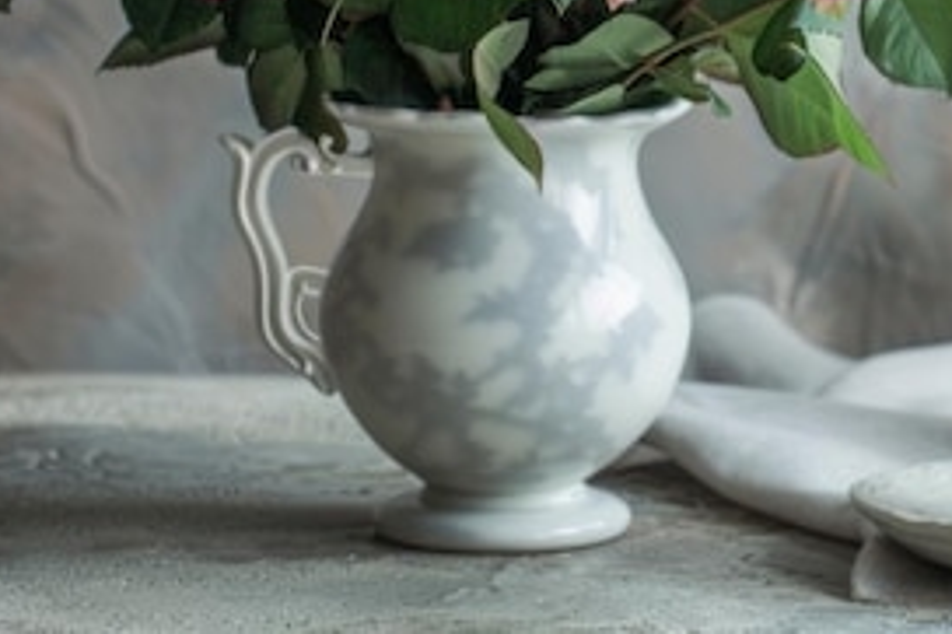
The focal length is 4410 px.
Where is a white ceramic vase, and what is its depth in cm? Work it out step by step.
Pixel: (481, 317)
Edges: (348, 106), (621, 530)
Size in the image = sqrt((621 - 348)**2 + (530 - 106)**2) = 504 px
Actual size ~ 15.8 cm
Distance from the camera = focal length * actual size / size in the image = 4410 * 15.8 / 504 = 138.2 cm
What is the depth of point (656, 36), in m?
1.36
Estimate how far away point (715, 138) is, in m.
1.75
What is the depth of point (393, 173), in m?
1.39
